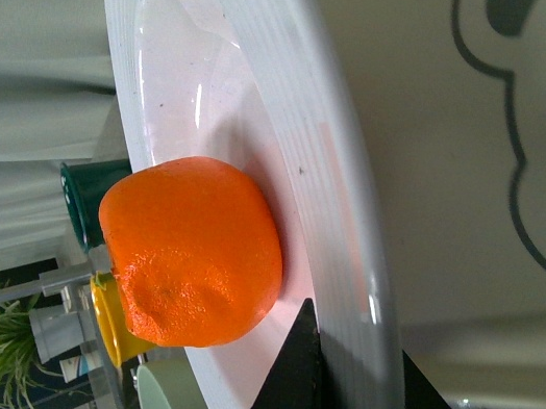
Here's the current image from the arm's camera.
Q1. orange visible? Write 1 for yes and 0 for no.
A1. 1

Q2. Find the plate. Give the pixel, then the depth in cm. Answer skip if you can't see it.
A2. (308, 170), 6.6 centimetres

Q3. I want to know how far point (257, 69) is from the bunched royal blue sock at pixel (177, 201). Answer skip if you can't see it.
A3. skip

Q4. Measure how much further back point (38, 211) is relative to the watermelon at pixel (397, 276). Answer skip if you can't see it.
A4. skip

